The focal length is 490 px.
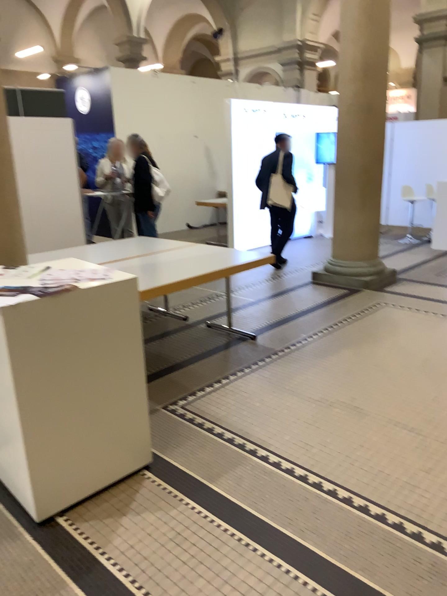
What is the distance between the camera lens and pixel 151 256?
371 centimetres

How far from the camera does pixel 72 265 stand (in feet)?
8.25

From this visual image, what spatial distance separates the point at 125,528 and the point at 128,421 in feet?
1.54

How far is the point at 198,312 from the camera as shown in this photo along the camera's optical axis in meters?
4.86

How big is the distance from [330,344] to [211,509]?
2096 millimetres

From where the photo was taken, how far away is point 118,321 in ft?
7.26

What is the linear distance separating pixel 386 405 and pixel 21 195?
130 inches

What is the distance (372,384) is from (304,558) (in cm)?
159

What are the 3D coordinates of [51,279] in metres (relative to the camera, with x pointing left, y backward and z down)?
(0.77, -2.20, -0.08)

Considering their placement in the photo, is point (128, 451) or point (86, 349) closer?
point (86, 349)

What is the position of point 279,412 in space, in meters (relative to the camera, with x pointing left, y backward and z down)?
(-0.33, -2.97, 0.70)

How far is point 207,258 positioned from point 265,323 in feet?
3.55

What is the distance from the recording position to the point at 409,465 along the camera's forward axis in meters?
2.43

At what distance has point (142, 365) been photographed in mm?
2365

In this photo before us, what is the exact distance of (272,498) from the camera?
2240 mm

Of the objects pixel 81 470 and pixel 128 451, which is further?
pixel 128 451

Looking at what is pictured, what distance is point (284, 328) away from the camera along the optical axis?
4.37 meters

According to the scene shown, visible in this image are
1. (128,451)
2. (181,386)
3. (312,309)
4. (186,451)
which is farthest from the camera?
(312,309)

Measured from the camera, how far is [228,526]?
2.08 metres

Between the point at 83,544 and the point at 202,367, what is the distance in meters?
1.77

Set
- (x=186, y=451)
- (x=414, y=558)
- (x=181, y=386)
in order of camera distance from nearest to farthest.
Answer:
(x=414, y=558), (x=186, y=451), (x=181, y=386)

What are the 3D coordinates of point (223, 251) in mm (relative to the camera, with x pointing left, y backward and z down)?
(7, -3889, -353)
